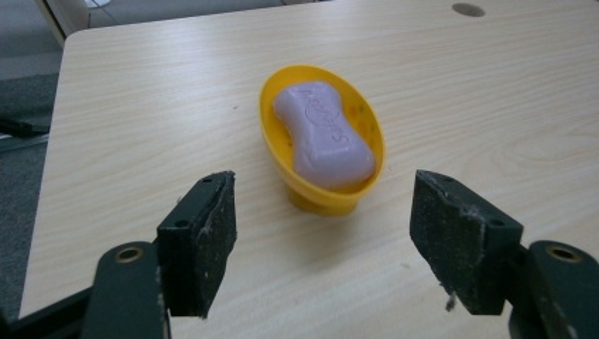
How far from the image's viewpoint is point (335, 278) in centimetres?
19.1

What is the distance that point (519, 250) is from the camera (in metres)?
0.068

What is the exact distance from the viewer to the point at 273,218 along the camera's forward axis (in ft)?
0.707

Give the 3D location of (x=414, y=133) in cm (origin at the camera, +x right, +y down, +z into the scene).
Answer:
(10.9, -3.3, 28.5)

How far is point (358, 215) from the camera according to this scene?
22.2cm

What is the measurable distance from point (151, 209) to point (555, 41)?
0.584 m

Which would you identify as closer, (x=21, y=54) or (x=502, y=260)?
(x=502, y=260)

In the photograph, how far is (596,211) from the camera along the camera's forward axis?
0.242 m

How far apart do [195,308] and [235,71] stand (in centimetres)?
29.4

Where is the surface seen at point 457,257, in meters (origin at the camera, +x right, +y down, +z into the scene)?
(0.041, 0.023, 0.078)

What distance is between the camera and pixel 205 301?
7.2 cm

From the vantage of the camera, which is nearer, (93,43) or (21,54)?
(93,43)

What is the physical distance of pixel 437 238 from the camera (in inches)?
3.43

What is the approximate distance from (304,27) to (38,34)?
1820 millimetres

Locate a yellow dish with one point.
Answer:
(276, 137)

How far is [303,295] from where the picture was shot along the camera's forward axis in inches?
7.19

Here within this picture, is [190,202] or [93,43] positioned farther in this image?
[93,43]

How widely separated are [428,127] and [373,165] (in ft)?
0.438
